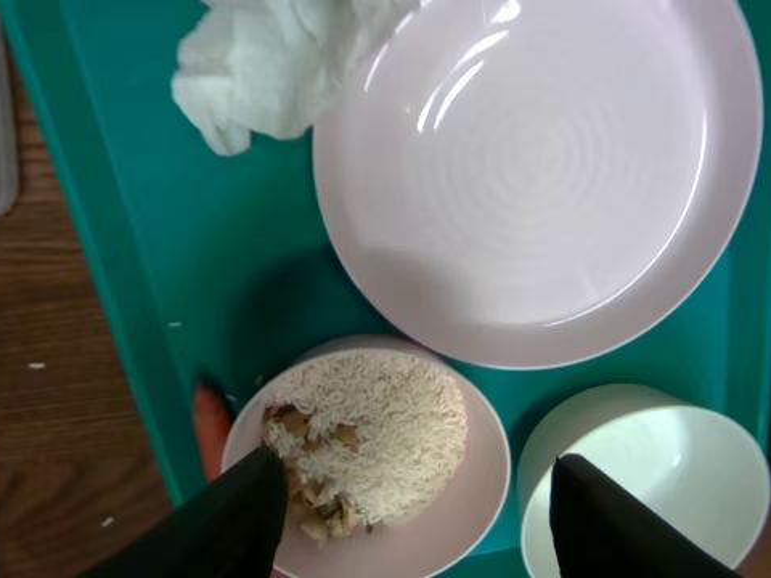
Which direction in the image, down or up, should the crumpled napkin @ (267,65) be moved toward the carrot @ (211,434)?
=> Down.
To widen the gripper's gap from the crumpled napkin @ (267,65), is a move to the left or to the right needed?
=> Right.
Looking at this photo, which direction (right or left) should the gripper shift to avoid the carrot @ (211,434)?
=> Right.
